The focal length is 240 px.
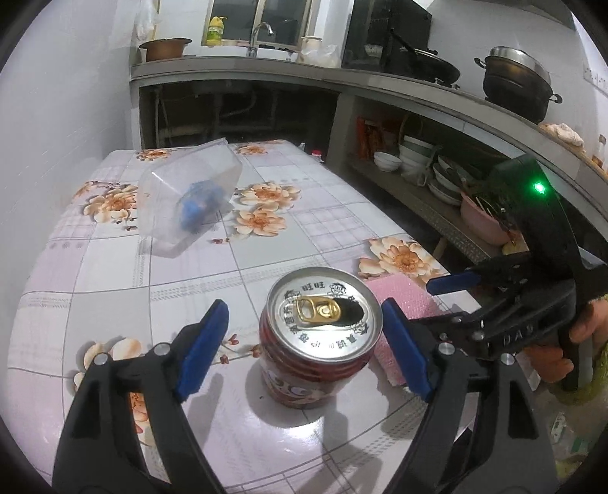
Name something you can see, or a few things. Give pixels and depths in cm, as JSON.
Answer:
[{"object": "table", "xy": [113, 267], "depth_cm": 20.0}, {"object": "red can", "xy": [321, 335], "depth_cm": 9.9}]

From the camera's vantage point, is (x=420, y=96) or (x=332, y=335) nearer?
(x=332, y=335)

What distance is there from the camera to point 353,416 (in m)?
0.139

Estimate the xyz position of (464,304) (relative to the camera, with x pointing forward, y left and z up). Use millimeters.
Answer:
(241, -203, -73)

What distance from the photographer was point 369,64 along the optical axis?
1.002 metres

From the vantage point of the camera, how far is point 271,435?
12.1 centimetres

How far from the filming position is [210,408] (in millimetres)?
128

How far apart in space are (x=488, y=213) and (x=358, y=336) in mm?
752

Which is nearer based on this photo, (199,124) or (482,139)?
(482,139)

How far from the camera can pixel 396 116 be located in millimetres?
1038

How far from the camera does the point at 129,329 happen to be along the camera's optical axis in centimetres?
15.5

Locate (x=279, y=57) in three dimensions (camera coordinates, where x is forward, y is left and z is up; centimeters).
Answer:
(120.3, 16.6, 127.4)

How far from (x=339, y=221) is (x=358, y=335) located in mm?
260

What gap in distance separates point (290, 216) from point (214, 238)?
117mm

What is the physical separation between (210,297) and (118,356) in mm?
107

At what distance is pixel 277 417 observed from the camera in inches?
5.25

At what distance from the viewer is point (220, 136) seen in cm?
123.3
